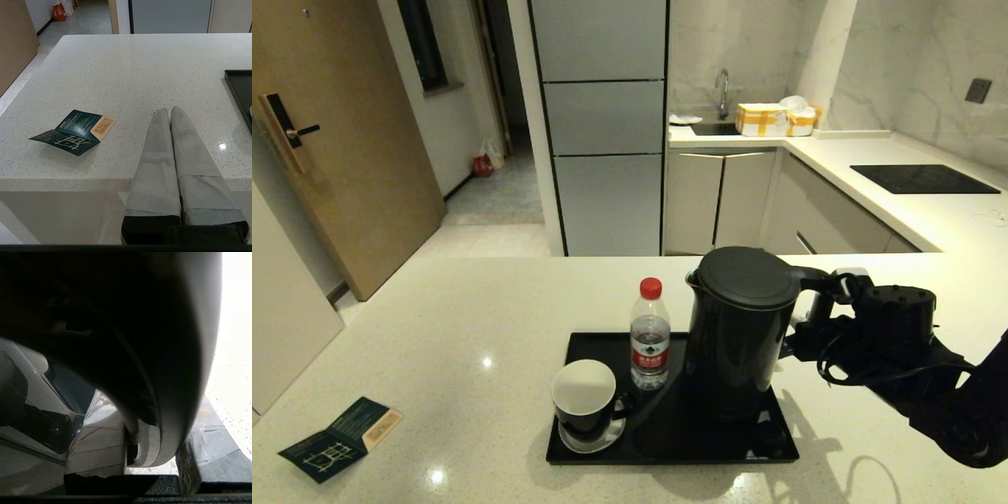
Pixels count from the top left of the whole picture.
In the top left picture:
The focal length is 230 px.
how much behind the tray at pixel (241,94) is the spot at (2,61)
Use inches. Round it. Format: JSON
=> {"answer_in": 70}
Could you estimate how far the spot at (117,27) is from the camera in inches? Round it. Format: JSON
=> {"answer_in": 88}
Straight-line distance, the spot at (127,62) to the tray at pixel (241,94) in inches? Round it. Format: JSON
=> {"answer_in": 12}
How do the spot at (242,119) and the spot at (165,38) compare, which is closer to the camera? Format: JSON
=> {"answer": "spot at (242,119)"}
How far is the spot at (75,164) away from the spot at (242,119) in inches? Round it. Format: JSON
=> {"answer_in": 13}
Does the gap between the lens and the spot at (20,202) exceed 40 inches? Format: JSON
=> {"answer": false}
